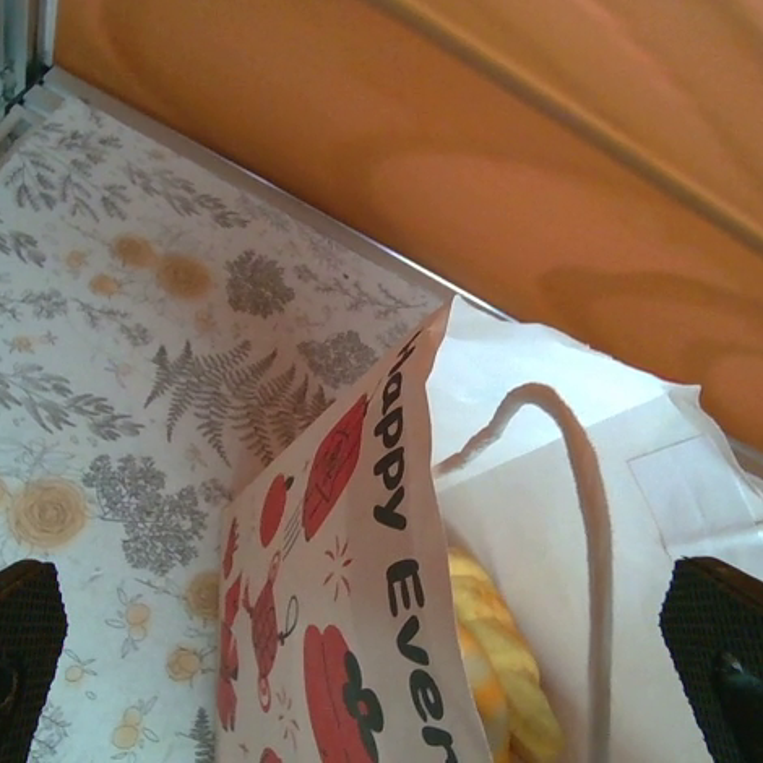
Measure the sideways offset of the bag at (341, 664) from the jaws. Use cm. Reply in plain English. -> Around 0.5 centimetres left.
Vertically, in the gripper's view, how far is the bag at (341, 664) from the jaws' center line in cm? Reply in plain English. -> Offset is 9.7 centimetres down.
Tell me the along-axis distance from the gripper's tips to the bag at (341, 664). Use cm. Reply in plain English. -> 6.5 centimetres or so.
